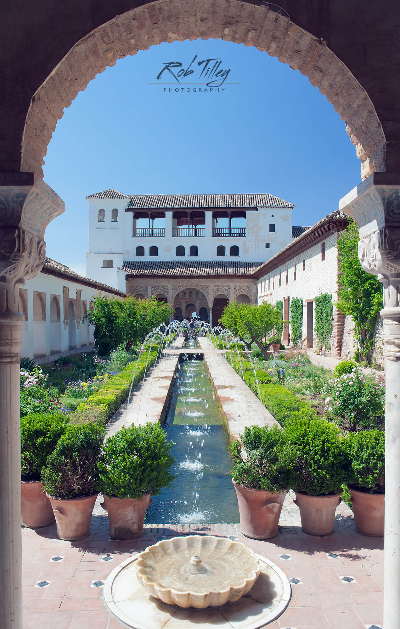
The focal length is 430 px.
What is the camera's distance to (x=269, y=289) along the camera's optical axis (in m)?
27.6

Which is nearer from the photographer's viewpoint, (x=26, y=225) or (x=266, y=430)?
(x=26, y=225)

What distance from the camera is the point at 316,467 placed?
11.7ft

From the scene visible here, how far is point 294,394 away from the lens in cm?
945

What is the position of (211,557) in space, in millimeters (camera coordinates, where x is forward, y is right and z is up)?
(3094, 87, -1764)

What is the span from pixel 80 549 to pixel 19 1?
3.75 meters

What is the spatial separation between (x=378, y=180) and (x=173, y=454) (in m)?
5.51

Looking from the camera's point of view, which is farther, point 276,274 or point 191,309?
point 191,309

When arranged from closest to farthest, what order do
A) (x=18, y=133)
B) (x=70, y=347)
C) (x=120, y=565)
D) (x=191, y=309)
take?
(x=18, y=133) < (x=120, y=565) < (x=70, y=347) < (x=191, y=309)

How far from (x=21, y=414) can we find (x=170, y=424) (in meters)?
3.24

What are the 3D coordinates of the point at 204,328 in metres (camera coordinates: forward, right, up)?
(32.69, 0.31, -1.07)

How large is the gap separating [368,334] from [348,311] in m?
0.93

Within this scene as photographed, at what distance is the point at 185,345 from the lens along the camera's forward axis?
979 inches

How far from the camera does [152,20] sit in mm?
2490

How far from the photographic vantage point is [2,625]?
220cm

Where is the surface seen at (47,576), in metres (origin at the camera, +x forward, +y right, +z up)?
(3.06, -1.09, -1.89)

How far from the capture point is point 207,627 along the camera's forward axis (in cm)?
250

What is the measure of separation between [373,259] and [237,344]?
59.6 feet

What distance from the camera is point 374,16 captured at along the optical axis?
230cm

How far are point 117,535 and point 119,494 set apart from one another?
40 centimetres

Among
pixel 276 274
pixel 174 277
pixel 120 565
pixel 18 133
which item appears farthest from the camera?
pixel 174 277

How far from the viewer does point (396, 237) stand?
2.33m

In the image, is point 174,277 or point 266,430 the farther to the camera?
point 174,277
